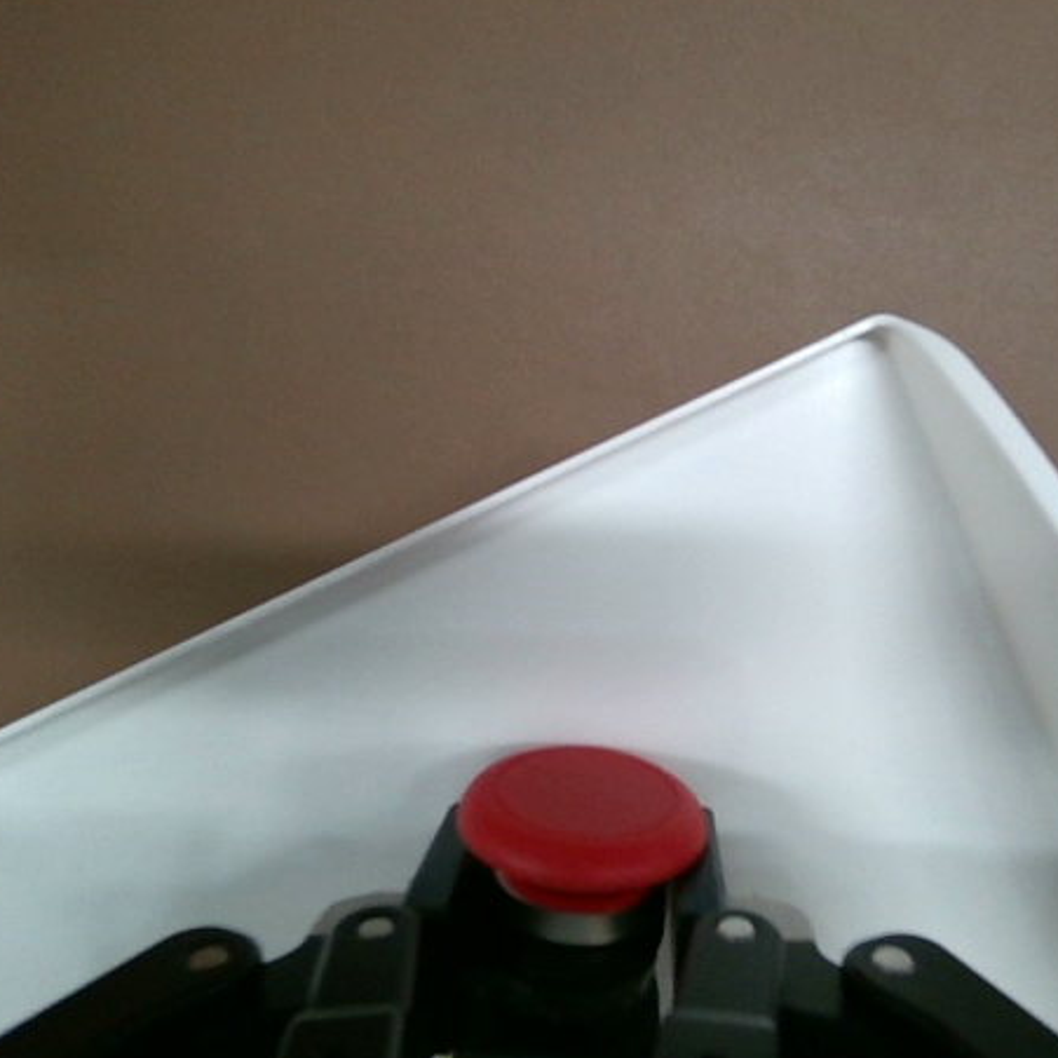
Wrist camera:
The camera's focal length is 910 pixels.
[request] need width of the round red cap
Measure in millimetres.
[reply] 38mm
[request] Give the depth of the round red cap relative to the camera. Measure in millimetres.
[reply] 135mm
